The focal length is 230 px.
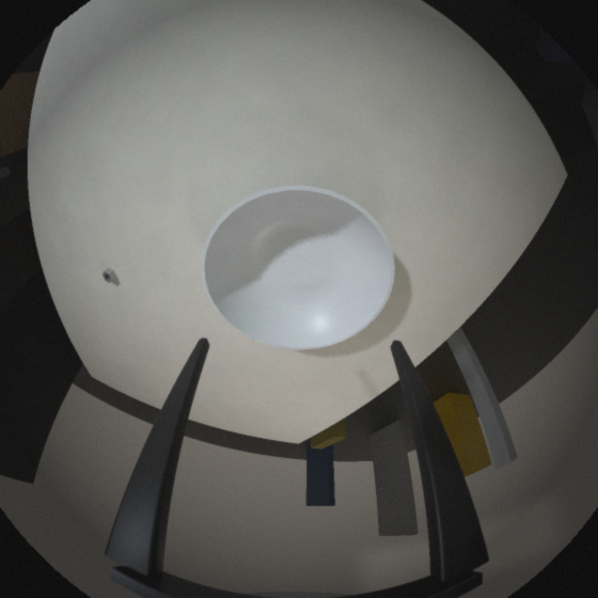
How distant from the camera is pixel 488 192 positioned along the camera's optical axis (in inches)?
5.86

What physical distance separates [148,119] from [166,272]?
0.160 metres

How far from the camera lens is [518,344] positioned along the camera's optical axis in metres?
1.511

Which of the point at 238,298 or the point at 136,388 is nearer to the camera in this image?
the point at 238,298

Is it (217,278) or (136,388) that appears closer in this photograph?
(217,278)

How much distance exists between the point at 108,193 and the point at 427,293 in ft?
1.190

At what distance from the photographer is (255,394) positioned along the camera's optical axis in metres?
0.379

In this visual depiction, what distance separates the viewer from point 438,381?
5.919 feet

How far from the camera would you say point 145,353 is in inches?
12.63

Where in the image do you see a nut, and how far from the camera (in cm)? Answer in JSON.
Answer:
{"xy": [109, 274], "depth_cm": 20.9}

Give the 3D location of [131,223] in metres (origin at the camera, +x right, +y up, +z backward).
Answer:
(-0.171, 0.077, -0.179)

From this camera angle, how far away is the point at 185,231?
0.189 m

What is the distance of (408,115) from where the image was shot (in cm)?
12.0

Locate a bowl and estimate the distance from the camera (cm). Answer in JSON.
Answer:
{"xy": [297, 267], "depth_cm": 20.9}

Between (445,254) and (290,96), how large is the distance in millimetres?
203

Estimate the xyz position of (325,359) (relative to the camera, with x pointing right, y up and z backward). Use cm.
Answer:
(3.6, -8.3, -30.4)

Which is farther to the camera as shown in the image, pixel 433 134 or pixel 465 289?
pixel 465 289

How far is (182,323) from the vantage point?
267mm

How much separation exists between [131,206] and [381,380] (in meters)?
0.418
